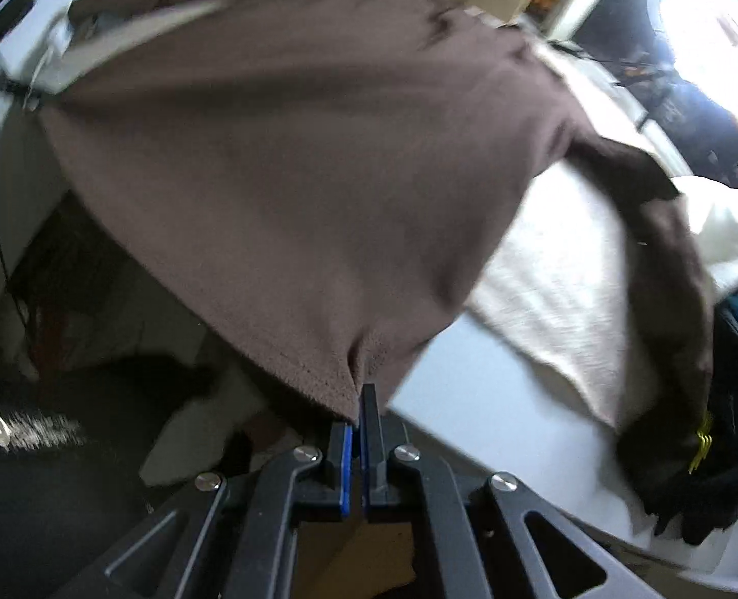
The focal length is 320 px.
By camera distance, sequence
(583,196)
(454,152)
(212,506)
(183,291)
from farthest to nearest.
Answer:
(583,196)
(454,152)
(183,291)
(212,506)

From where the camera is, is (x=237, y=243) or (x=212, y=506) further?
(x=237, y=243)

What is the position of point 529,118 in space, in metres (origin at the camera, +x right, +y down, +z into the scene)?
(0.141, -0.158, 0.215)

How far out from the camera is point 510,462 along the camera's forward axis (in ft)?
0.549

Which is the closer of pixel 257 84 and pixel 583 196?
pixel 257 84

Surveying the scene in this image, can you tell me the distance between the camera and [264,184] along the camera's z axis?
142 mm

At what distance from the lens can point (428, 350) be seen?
175 mm

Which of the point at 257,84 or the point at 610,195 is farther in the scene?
the point at 610,195

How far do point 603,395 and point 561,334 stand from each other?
0.074 m

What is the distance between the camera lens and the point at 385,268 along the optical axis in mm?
149

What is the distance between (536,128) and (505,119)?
0.038 meters

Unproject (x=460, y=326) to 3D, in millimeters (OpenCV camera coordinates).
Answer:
(55, 16, 183)

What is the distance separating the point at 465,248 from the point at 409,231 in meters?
0.033

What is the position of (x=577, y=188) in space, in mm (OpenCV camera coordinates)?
(208, -112, 248)

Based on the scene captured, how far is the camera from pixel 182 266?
0.121m

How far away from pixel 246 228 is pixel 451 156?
0.127m

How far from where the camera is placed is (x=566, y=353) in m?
0.196

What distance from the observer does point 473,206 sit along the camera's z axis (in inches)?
6.71

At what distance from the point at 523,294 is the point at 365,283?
122mm

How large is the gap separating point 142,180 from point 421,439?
0.212 m

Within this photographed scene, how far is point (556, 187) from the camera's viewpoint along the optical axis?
0.239 metres

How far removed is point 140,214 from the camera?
12.3 cm

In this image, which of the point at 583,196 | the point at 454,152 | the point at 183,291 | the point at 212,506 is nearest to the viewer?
the point at 212,506
